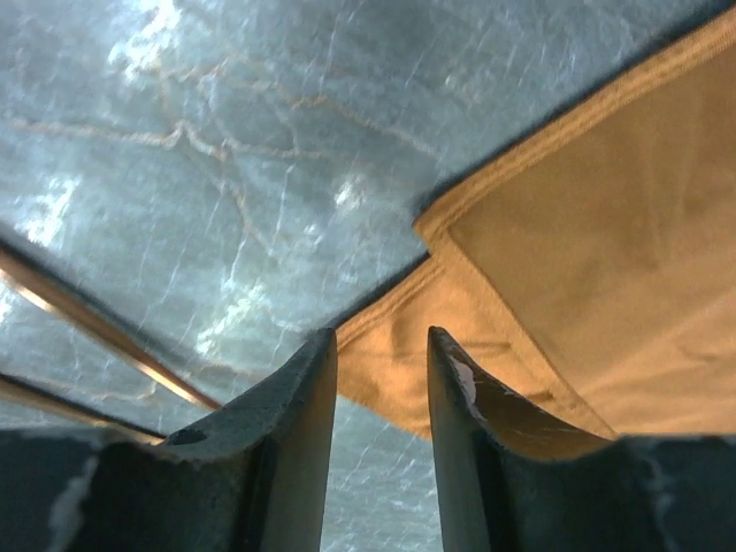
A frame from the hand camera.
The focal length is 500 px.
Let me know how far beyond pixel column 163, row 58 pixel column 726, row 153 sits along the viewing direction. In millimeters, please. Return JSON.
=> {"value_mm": 20}
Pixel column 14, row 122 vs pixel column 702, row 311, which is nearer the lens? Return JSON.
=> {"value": "pixel column 14, row 122"}
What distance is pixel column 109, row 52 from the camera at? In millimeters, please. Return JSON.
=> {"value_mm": 118}
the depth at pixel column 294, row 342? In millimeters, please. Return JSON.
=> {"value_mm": 185}
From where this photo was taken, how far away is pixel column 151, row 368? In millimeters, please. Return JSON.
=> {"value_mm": 185}
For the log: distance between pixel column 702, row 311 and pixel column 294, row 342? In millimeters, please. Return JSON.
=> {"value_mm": 154}
